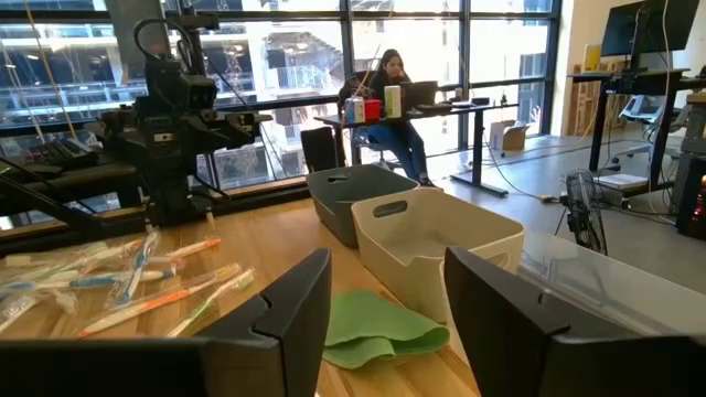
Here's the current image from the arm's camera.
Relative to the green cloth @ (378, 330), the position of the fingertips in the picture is higher.
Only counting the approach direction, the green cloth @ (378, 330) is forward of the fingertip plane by 17.1 centimeters.
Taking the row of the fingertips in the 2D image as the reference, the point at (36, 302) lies below it.
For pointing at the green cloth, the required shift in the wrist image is down.
